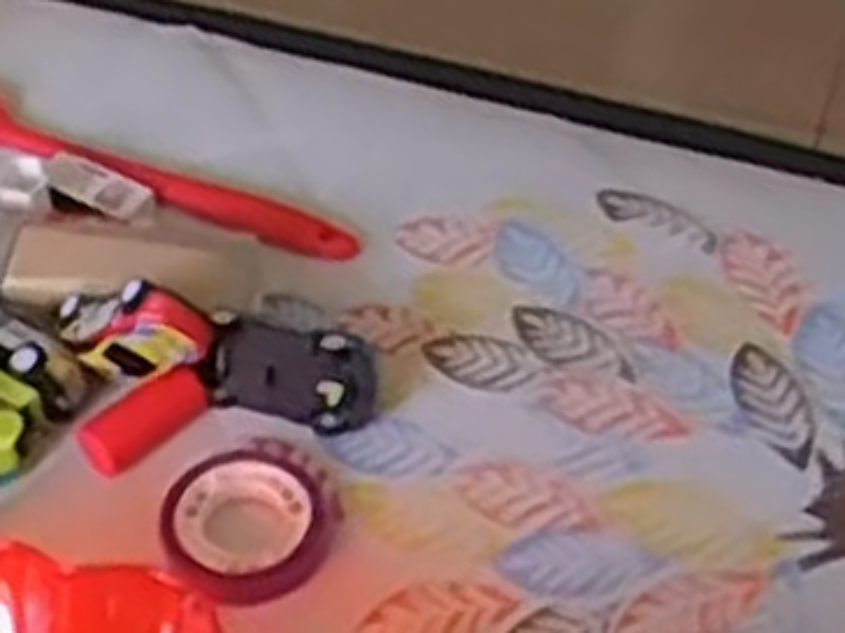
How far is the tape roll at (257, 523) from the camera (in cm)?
53.4
